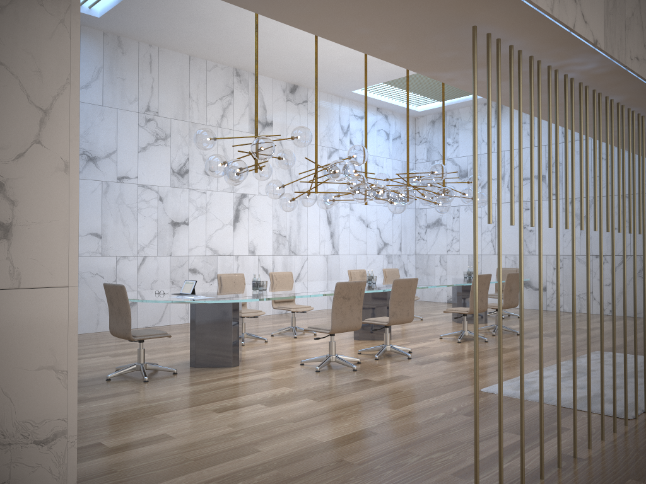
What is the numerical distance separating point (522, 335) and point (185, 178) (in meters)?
8.30

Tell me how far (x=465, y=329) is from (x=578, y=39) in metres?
5.93

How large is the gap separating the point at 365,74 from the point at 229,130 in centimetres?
353

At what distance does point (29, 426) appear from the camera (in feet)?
3.58

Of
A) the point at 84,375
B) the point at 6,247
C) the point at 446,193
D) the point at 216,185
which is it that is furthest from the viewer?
the point at 216,185

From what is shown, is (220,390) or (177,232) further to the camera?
(177,232)

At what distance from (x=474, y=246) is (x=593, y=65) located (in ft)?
5.49

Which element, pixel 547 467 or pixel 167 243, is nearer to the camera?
pixel 547 467

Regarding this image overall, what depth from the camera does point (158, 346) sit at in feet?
25.6

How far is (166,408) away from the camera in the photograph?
4.73 m

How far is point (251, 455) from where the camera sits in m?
3.62

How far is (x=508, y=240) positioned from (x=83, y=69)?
9.72 meters

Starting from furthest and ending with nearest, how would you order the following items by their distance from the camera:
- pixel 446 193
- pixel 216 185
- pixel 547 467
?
pixel 216 185, pixel 446 193, pixel 547 467

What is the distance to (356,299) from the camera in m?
6.36

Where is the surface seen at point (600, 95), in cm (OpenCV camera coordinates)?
(196, -104, 396)

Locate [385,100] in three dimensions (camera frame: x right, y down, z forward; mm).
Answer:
(1515, -3454, 13644)

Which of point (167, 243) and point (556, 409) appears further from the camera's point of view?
point (167, 243)

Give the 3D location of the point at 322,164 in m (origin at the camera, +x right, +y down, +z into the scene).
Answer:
(-0.01, -1.79, 12.84)

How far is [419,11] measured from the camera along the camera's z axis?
2.73 m

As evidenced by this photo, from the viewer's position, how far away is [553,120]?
5014mm

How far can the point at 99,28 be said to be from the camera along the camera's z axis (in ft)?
30.2

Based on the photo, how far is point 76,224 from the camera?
1162mm

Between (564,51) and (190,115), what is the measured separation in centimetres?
824
